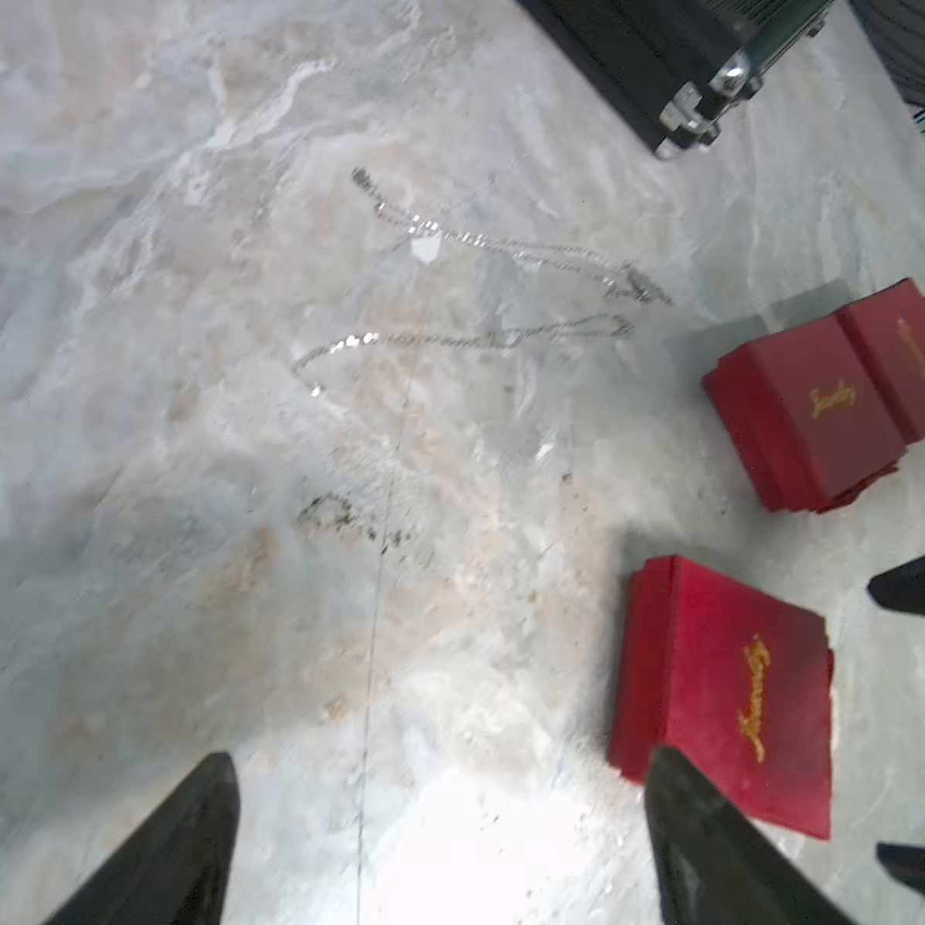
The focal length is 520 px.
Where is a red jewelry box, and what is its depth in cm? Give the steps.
Position in the image: (792, 393)
Opposite edges: (739, 452), (873, 385)
Apparent size = sqrt((873 - 739)**2 + (452 - 385)**2) = 150 px
True size ~ 8.4 cm
Depth = focal length * true size / apparent size = 520 * 8.4 / 150 = 29.1 cm
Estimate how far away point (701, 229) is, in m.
0.340
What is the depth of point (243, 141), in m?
0.243
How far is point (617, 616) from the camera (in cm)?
24.0
